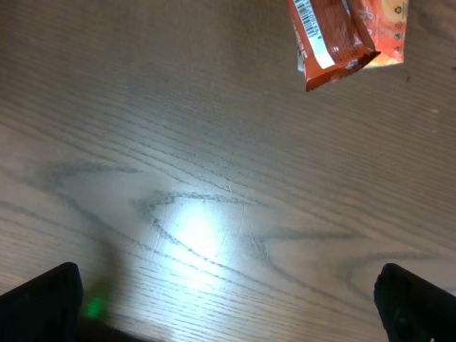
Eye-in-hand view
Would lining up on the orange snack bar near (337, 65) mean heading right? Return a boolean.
true
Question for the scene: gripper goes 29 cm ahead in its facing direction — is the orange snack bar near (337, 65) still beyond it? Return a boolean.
false
